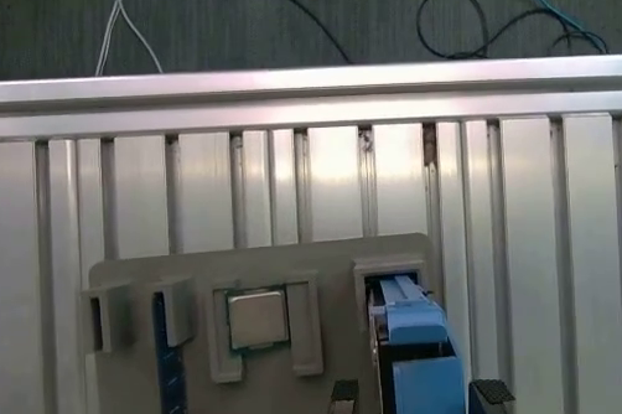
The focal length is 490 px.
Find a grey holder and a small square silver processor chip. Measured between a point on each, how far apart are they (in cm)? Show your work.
Grey holder: at (140, 281), depth ≈ 29.1 cm
Small square silver processor chip: at (257, 320), depth ≈ 28.3 cm
Gap in the image plane ≈ 7.5 cm
Depth gap = 29.1 − 28.3 = 0.8 cm
Total distance = √(gap in the image plane² + depth gap²) = √(7.5² + 0.8²) = 7.5 cm
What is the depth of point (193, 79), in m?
0.30
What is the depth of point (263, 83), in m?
0.30
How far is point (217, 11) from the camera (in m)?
1.15
